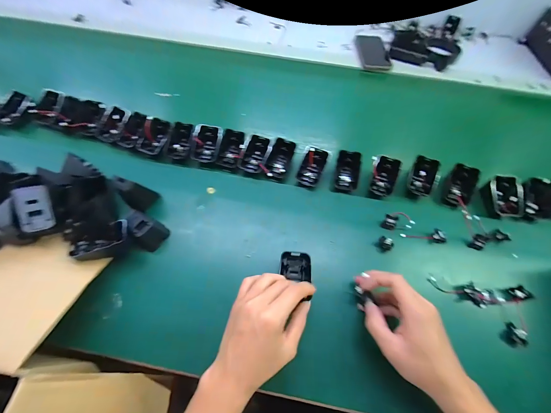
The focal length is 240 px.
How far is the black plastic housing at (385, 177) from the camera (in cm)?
43.2
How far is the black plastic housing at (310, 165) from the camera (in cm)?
43.4
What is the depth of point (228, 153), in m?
0.436
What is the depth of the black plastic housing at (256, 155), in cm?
44.2
